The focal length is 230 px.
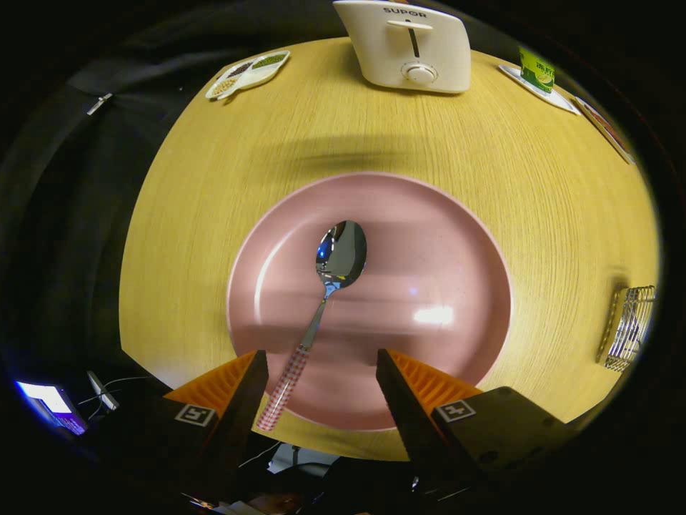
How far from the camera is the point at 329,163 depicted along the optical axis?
0.652ft

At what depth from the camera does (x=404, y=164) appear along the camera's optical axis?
183 millimetres

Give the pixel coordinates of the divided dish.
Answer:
(247, 73)

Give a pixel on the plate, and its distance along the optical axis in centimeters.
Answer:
(431,235), 16.1 centimeters

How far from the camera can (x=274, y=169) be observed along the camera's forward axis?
211 mm

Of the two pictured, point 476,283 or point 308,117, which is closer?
point 476,283

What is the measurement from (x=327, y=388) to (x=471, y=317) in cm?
12.4

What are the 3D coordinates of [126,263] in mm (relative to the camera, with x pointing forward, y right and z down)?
(245, -329, 6)

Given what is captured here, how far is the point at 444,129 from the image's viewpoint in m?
0.182

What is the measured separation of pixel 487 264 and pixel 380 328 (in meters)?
0.092

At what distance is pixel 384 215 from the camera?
171mm

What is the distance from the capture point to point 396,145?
0.188m

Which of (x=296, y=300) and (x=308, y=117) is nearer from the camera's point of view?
(x=296, y=300)

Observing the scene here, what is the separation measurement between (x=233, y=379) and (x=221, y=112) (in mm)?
403

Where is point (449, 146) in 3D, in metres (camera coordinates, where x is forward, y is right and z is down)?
(0.177, 0.100, -0.117)

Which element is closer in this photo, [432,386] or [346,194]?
[432,386]

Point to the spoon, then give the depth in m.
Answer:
(324, 300), 0.167 m

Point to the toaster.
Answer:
[406, 46]

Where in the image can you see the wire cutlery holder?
(627, 327)

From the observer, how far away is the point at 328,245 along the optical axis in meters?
0.172

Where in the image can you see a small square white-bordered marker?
[195, 414]

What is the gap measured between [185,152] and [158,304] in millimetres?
254

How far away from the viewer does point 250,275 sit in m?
0.174
